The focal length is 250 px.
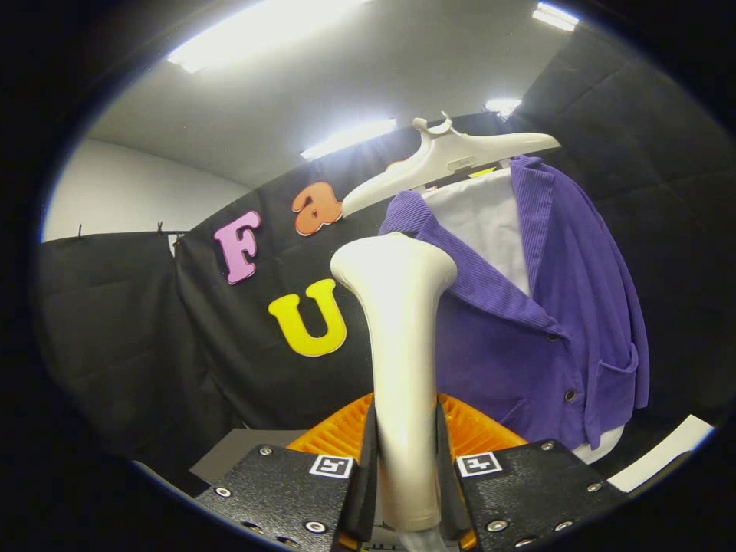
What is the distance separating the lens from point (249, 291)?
3.100ft

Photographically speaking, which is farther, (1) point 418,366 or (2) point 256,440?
(2) point 256,440

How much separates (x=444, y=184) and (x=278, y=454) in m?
0.37

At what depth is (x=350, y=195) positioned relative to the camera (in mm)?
377

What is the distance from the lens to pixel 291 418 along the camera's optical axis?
86.4 centimetres

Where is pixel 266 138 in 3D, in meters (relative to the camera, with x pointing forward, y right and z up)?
(1.951, -1.043, 1.527)

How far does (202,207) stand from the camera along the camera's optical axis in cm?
165.1

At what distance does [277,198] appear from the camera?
3.242 feet

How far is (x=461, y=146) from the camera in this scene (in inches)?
12.35

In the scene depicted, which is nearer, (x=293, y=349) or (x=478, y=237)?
(x=478, y=237)

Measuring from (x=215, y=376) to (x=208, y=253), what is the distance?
2.061 ft

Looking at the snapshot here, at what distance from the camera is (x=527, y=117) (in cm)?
70.4

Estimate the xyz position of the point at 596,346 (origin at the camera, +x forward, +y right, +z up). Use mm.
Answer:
(218, 300, -106)

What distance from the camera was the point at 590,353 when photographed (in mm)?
221

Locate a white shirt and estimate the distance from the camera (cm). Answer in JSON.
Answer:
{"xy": [489, 222], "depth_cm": 29.6}

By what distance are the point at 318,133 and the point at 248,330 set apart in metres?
2.43

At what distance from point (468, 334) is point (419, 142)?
3.291 feet
